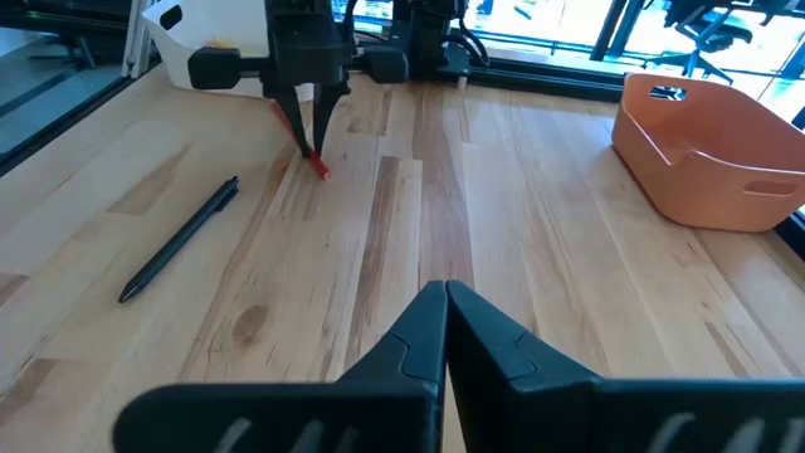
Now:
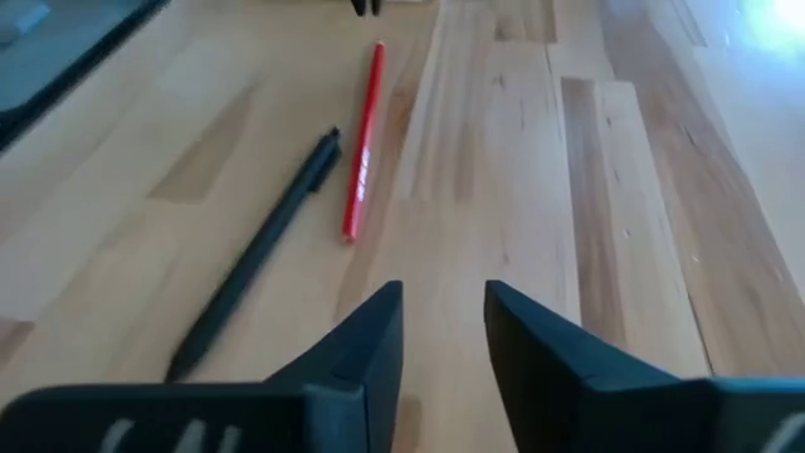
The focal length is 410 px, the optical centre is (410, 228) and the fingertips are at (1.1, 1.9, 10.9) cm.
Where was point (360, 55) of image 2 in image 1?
[257, 136]
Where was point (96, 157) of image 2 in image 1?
[68, 185]
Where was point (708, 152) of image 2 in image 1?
[451, 198]
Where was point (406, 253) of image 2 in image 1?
[271, 243]
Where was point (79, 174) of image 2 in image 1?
[56, 195]
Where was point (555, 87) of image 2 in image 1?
[376, 161]
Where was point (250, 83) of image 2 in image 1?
[183, 147]
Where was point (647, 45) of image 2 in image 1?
[437, 141]
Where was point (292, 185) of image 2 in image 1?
[204, 207]
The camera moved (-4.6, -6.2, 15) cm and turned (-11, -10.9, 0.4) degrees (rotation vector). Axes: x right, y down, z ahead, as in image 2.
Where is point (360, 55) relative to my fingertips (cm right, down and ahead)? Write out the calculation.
Same point in image 1: (257, 136)
Lens distortion: small, but there's too little parallax to triangulate reliably
Estimated depth ~ 27.7 cm
Right of the camera = (x - centre x) * depth / focal length = (360 - 410) * 27.7 / 410 = -3.4 cm
Down from the camera = (y - centre y) * depth / focal length = (55 - 228) * 27.7 / 410 = -11.7 cm
Offset = (right, down, depth) - fingertips = (-3.4, -11.7, 27.7) - (1.1, 1.9, 10.9) = (-4.5, -13.6, 16.8) cm
Would the fingertips close on that exact spot? no
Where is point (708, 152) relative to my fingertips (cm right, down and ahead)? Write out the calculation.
Same point in image 1: (451, 198)
Lens distortion: small
Without the rotation = (451, 198) rotated by (11, 10.9, -0.4) degrees = (535, 113)
Shift in x = 535 - 708 = -173 px
Pixels from centre = 535 - 410 = 125 px
Depth = (focal length * move right - pixels from centre * move ahead) / shift = (410 * (-4.6) - 125 * 15) / (-173) = (-1886 - 1875) / (-173) = -3761 / (-173) = 21.7 cm
Right of the camera ~ 16.0 cm
Down from the camera ~ -4.1 cm
Offset = (right, down, depth) - fingertips = (16.0, -4.1, 21.7) - (1.1, 1.9, 10.9) = (14.9, -6.0, 10.8) cm
Would the fingertips close on that exact spot? no
